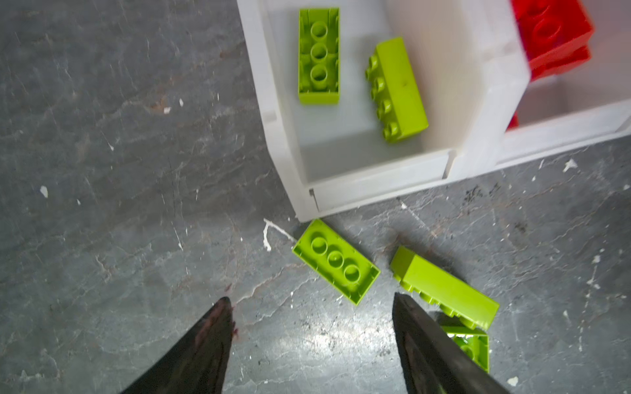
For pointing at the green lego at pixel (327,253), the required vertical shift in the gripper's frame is down.
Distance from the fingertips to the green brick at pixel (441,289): 104 mm.
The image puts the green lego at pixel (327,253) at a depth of 173 mm.
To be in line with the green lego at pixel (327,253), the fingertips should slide 11 mm to the right.
